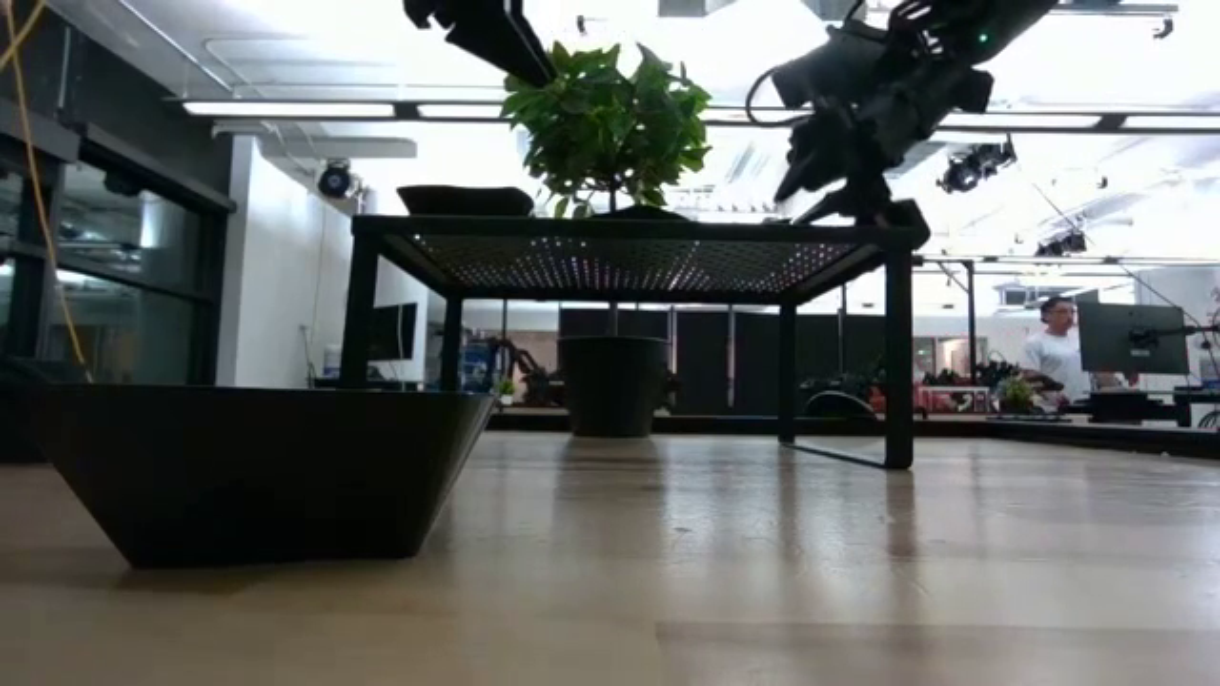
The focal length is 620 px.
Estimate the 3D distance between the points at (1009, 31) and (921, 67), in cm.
7.4
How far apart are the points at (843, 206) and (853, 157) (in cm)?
5.2
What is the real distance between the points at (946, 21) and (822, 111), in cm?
12.8
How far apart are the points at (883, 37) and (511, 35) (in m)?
0.340
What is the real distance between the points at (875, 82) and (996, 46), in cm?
9.7
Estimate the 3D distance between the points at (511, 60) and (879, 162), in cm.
31.0
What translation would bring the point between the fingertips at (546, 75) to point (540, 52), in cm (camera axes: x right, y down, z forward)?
-0.6, -2.2, 0.8
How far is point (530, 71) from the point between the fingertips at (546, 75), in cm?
2.5
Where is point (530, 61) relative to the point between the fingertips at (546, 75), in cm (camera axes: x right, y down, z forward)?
-0.9, 0.1, -2.6
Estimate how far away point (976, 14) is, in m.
0.499
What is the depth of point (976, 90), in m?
0.527
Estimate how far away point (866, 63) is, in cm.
55.3
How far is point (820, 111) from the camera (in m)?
0.503
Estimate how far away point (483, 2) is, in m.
0.449
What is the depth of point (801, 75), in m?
0.499
